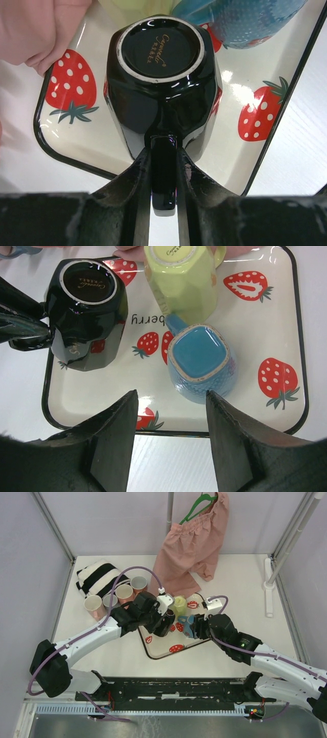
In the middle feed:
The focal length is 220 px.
From the viewpoint of this photo, the blue mug at x=201, y=359 is 19.4 centimeters away.
From the viewpoint of this photo, the strawberry tray at x=111, y=394 is 31.8 centimeters away.
From the viewpoint of this photo, the yellow-green mug at x=183, y=277 is 21.3 centimeters away.
From the viewpoint of this photo, the spot at x=89, y=277 is 19.3 centimeters away.
From the viewpoint of this photo, the spot at x=273, y=415 is 26.2 centimeters away.
From the viewpoint of this photo, the spot at x=255, y=381 is 27.6 centimeters away.
The spot at x=19, y=295 lies at roughly 18.8 centimeters from the camera.
